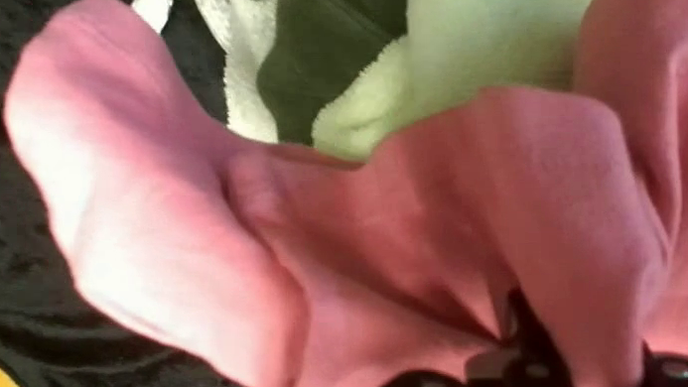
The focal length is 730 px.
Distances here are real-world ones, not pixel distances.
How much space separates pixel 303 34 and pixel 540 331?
0.13 m

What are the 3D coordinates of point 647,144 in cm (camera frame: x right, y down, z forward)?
(6.4, -1.1, 14.8)

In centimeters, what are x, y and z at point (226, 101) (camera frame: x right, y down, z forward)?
(-5.2, -4.1, 34.3)

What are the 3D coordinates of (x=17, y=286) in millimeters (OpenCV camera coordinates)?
(-169, 50, 404)

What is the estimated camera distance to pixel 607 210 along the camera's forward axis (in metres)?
0.14

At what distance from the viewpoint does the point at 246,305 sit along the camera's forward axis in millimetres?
160

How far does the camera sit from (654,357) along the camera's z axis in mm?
127

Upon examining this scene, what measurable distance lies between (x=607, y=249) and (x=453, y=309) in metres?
0.04

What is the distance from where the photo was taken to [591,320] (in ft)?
0.43

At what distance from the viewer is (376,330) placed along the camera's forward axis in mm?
151

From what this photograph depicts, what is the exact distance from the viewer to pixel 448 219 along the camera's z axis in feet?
0.51

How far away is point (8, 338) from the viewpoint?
16.79 inches

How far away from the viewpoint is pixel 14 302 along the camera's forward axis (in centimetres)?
40.9

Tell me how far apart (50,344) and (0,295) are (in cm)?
4.3

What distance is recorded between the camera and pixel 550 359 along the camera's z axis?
0.13 meters

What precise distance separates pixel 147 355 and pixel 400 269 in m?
0.31
